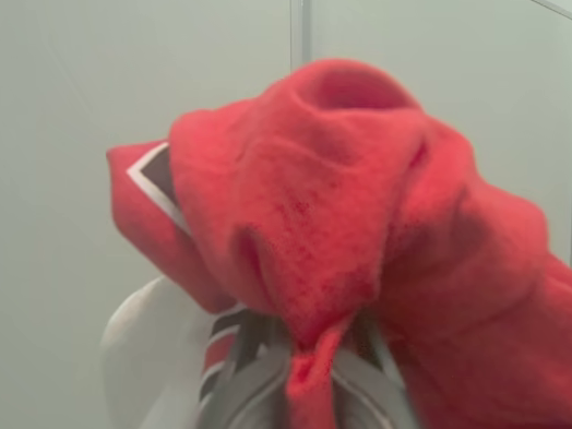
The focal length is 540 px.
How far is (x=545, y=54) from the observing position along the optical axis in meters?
1.174

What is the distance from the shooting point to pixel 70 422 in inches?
24.85

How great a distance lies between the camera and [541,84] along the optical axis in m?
1.176

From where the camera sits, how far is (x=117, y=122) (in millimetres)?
644

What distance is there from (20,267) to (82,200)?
0.322ft

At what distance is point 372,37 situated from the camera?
2.775 feet

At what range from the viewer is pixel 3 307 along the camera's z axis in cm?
57.7

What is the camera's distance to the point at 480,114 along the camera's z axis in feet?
3.391

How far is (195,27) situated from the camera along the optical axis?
69.8cm

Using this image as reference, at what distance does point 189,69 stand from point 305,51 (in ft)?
0.579

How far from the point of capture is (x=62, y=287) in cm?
61.7

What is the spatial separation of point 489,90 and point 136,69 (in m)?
0.708

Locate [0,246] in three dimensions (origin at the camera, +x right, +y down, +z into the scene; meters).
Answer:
(-0.298, 0.033, 0.572)

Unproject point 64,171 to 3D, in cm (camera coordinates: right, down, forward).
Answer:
(-24.7, -4.8, 61.0)

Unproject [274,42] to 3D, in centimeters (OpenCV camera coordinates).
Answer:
(-1.7, -25.1, 77.9)

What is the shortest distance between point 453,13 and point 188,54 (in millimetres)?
538
